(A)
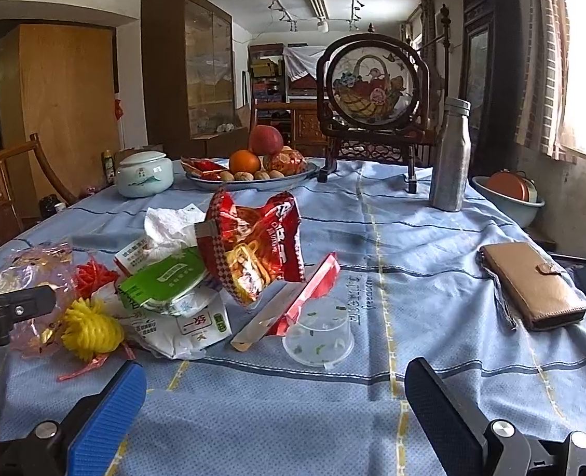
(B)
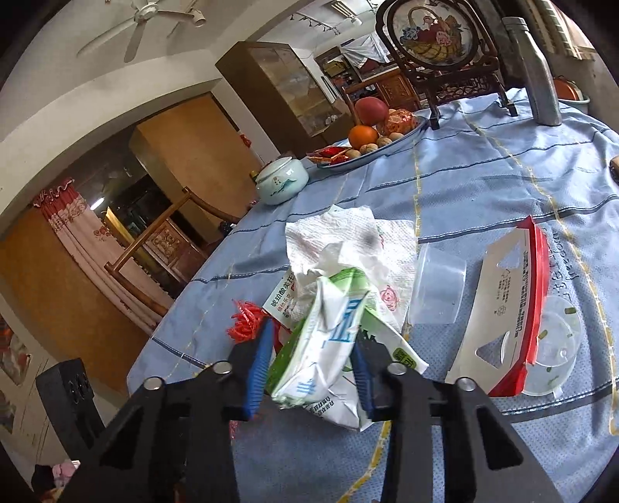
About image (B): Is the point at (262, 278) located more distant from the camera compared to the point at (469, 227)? Yes
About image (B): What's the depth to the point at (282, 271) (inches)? 12.3 inches
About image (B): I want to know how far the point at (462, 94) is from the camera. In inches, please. 14.4 inches
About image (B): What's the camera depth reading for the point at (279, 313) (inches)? 6.3 inches
